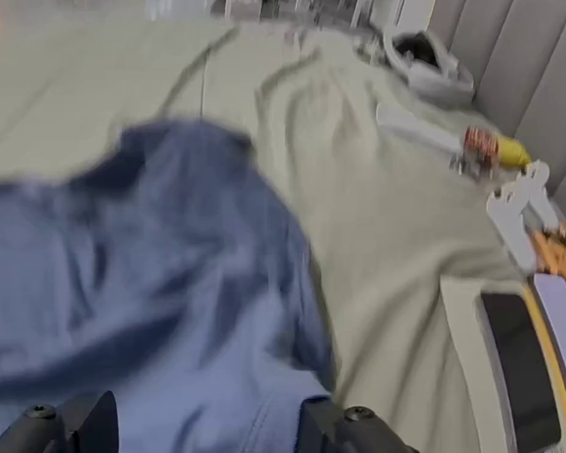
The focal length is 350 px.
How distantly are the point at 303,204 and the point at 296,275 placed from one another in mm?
105

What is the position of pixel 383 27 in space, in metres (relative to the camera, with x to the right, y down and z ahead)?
(1.151, -2.063, 3.231)

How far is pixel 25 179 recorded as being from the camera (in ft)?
0.942

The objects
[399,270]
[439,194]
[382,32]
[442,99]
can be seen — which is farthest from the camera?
[382,32]

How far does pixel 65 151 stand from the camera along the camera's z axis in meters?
0.330

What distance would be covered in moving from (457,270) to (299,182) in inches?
7.60

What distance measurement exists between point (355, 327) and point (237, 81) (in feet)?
1.399

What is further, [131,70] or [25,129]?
[131,70]

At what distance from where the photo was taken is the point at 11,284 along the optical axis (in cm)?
21.5

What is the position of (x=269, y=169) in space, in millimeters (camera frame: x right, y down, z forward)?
(-14, -61, 376)

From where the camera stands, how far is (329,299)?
28.0cm

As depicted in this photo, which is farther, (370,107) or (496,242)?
(370,107)

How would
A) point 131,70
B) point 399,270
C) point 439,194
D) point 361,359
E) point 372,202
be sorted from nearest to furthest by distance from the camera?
point 361,359, point 399,270, point 372,202, point 439,194, point 131,70

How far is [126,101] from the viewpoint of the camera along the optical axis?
1.396ft

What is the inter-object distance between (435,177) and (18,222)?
1.659 ft

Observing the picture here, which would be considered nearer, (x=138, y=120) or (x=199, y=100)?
(x=138, y=120)

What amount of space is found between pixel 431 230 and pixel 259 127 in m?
0.242

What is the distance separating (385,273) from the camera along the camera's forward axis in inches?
12.34

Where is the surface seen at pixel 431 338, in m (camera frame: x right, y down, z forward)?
(0.132, 0.092, 0.277)

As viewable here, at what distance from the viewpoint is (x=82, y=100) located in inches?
16.24

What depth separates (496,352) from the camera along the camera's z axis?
278 millimetres

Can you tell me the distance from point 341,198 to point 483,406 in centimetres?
24.6

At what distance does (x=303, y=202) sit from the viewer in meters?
0.352
